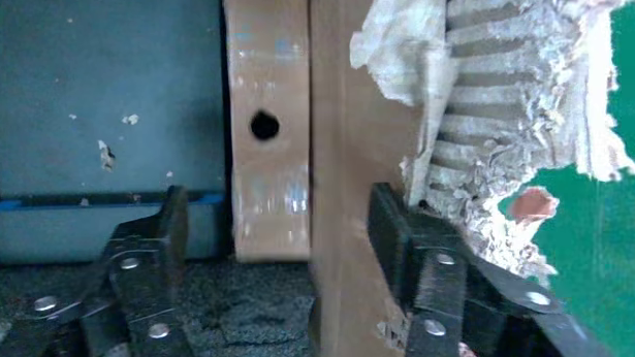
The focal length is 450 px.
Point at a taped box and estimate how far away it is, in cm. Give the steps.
Pixel: (266, 3)
Endpoints: (231, 120), (308, 118)
Apparent size = √((308 - 231)² + (120 - 118)²) = 77 px
Real size ≈ 4.1 cm
Distance = focal length · real size / apparent size = 450 · 4.1 / 77 = 24.0 cm
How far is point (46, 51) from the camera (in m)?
0.25
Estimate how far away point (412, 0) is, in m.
0.13
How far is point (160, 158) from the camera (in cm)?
27.3
